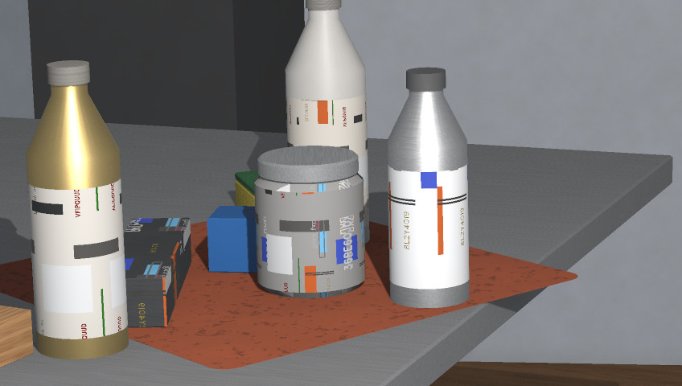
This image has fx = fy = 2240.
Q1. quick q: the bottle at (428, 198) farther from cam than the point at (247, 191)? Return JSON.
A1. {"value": false}

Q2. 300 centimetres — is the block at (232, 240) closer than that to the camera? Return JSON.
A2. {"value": true}

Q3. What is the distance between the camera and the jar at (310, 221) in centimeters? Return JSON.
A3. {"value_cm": 172}

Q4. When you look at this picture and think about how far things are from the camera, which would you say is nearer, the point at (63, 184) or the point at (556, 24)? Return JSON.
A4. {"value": "point at (63, 184)"}

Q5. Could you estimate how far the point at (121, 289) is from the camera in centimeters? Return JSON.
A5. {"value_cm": 161}

